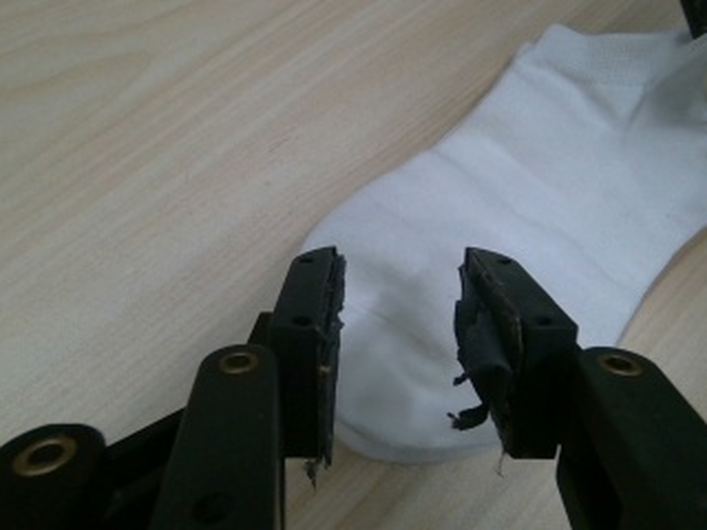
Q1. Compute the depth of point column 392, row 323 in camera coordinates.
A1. 0.133 meters

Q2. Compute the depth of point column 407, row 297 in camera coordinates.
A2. 0.135 meters

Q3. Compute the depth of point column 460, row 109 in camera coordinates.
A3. 0.179 meters

